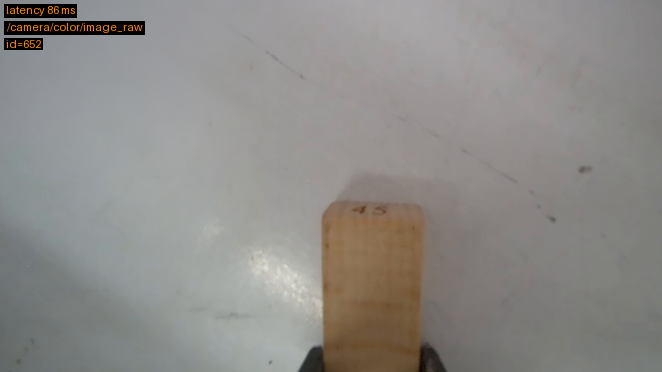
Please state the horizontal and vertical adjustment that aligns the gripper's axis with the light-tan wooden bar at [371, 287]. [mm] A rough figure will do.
1 millimeter to the right; 29 millimeters up
